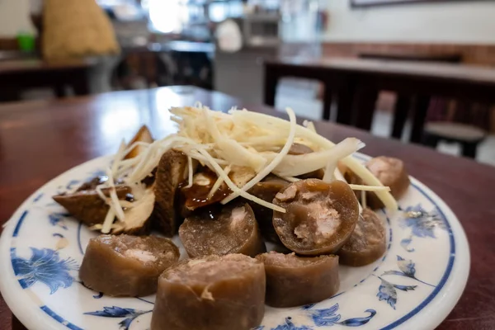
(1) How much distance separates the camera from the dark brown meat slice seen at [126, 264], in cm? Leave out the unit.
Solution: 22.2
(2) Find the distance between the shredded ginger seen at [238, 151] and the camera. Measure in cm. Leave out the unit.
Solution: 26.7
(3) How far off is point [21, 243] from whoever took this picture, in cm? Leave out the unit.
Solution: 24.2
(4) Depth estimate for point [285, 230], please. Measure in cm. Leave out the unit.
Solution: 23.3
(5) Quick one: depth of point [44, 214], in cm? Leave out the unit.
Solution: 26.7
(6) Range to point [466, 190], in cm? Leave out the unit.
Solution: 32.8
